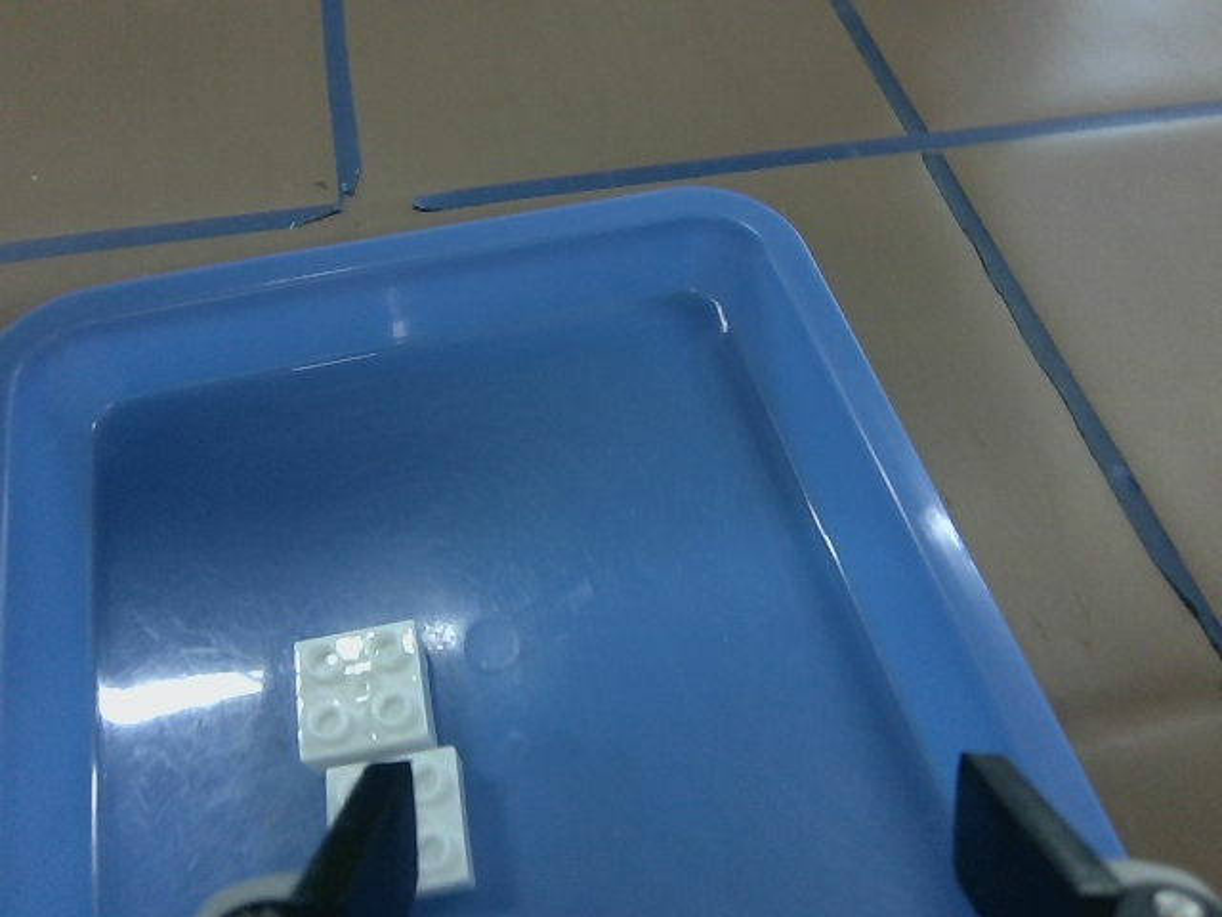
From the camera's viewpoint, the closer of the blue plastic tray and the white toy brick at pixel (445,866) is the white toy brick.
